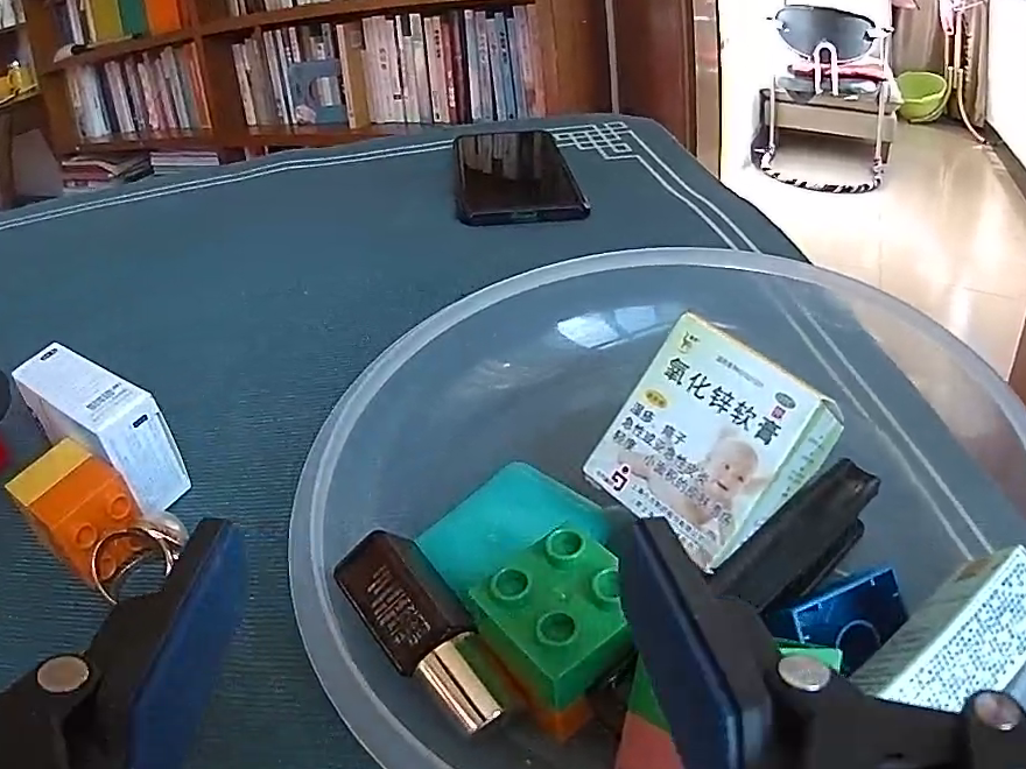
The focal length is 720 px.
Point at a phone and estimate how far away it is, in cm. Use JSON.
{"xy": [513, 178], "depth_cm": 45.1}
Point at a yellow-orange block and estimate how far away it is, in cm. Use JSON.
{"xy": [72, 494], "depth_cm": 21.0}
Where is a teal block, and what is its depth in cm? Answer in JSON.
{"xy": [519, 505], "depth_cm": 20.0}
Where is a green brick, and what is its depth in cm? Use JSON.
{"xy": [546, 609], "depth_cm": 14.7}
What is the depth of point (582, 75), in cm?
109.8
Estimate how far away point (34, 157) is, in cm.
198.3
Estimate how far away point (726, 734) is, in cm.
6.6
